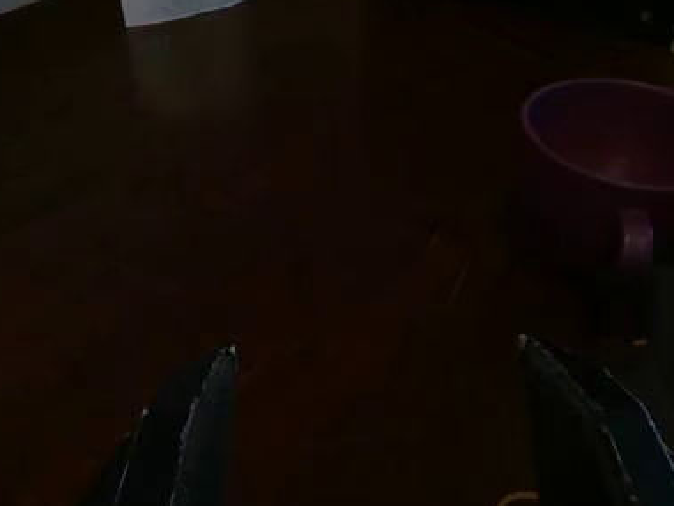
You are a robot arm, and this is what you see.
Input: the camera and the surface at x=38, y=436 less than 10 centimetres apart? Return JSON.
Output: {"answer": false}
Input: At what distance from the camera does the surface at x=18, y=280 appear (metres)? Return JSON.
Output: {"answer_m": 0.320}
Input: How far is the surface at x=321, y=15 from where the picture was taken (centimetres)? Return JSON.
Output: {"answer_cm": 57.2}
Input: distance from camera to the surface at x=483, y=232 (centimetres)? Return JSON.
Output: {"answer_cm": 35.4}
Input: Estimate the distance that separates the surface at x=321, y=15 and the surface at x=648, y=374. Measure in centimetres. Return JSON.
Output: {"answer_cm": 39.6}
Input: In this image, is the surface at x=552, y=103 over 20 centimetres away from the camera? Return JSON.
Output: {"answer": true}
